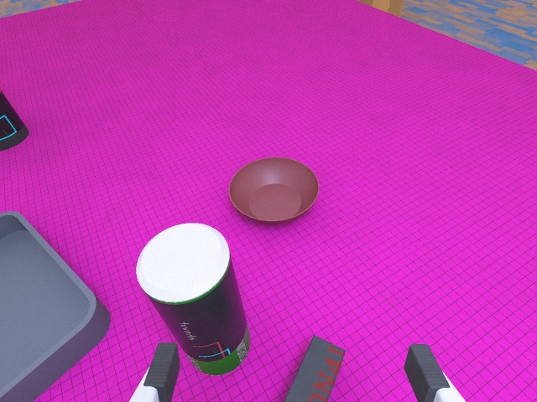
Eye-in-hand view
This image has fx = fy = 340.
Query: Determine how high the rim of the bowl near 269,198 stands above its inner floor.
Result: roughly 2.6 cm
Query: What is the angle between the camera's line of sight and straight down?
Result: roughly 43°
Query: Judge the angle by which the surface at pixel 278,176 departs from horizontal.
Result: roughly 46°
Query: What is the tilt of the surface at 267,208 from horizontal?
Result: roughly 0°
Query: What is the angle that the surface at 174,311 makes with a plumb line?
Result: roughly 0°
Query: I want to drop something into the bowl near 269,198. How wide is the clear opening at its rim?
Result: roughly 9.7 cm
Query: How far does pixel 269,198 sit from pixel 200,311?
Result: roughly 22.2 cm
